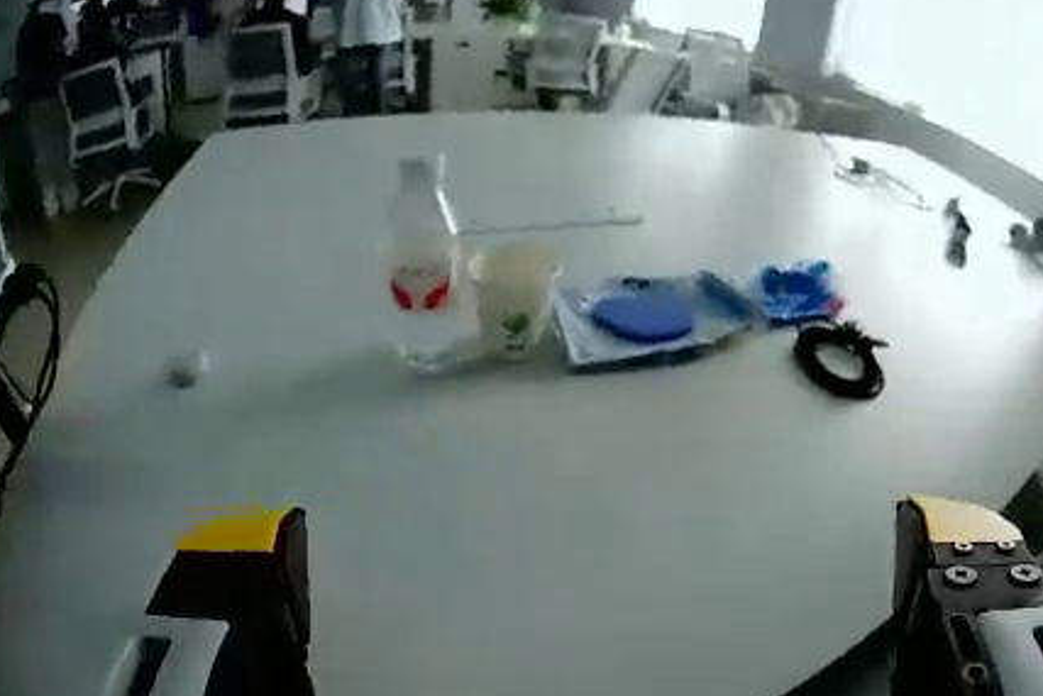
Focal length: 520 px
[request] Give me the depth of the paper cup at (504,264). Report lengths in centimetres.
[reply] That's 43.5 cm.
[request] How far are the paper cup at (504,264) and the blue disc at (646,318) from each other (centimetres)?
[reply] I'd say 15.0 cm.
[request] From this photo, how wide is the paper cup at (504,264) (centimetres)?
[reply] I'd put it at 5.8 cm.
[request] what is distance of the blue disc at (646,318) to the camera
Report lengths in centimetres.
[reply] 49.9 cm, roughly.
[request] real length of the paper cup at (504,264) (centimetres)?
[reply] It measures roughly 9.5 cm.
